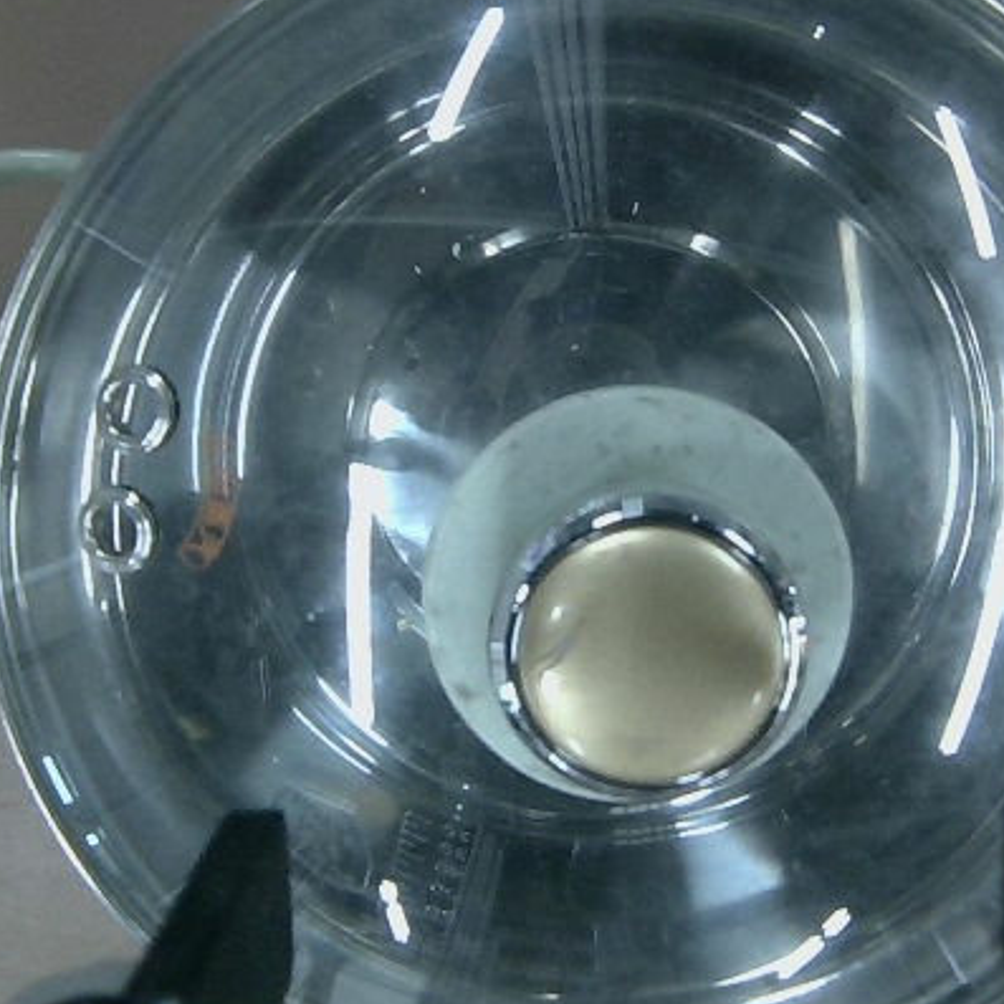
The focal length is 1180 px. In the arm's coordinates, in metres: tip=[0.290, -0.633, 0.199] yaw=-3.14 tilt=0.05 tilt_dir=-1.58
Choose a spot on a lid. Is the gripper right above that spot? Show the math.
Lid: pixel (615, 423)
Where the gripper would land: (635, 811)
Error right in the picture: about -0.001 m
Error up in the picture: about 0.053 m
Picture right, in the arm's axes = (cos(yaw), sin(yaw)) = (cos(-3.14), sin(-3.14)) = (-1.000, -0.002)
Picture up, in the arm's axes = (-sin(yaw), cos(yaw)) = (0.002, -1.000)
Move = error right * picture right + error up * picture up = -0.001 * (-1.000, -0.002) + 0.053 * (0.002, -1.000) = (0.001, -0.053) m
Goal = tip + move = (0.290, -0.633) + (0.001, -0.053) = (0.291, -0.686) m
Length of the move = sqrt(0.001^2 + (-0.053)^2) = 0.053 m
Lined up (within 0.02 m)? 0.053 >= 0.02, so no
